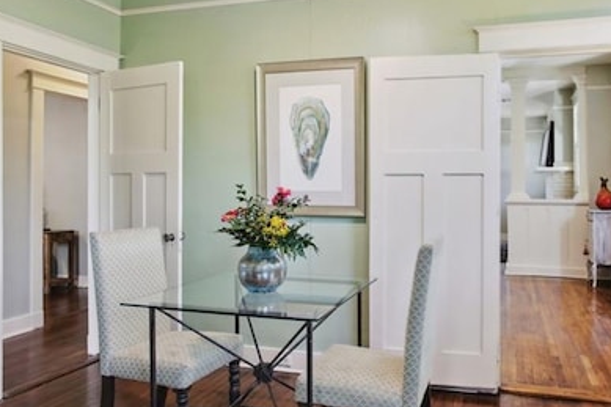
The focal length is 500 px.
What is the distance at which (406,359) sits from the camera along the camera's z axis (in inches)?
78.6

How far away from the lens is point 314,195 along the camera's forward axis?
3395 mm

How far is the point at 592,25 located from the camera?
2668mm

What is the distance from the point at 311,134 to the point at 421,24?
1012mm

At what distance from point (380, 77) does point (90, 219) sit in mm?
2399

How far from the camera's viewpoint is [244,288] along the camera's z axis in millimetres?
2616

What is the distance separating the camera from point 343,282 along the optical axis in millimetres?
2711

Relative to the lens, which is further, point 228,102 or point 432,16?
point 228,102

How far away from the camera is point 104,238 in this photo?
2601 millimetres

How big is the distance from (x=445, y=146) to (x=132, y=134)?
2.24m

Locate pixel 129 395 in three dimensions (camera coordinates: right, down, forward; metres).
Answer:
(-1.04, 1.15, 3.27)

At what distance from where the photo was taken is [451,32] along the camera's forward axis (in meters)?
3.05

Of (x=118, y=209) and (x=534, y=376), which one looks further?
(x=118, y=209)

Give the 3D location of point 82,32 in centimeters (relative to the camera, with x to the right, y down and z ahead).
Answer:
(-154, -121, 369)

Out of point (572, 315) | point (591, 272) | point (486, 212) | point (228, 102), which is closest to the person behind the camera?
point (486, 212)

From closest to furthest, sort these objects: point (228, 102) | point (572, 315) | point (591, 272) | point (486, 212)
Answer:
point (486, 212)
point (228, 102)
point (572, 315)
point (591, 272)

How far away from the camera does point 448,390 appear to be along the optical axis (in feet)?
9.99

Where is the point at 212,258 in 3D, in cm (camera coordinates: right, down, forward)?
(-64, 38, 375)

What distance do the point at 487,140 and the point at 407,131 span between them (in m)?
0.49

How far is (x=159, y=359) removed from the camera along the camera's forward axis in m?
2.44

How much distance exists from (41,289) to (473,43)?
4.09 metres

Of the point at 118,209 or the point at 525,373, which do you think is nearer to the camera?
the point at 525,373

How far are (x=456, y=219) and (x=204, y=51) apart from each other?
85.4 inches
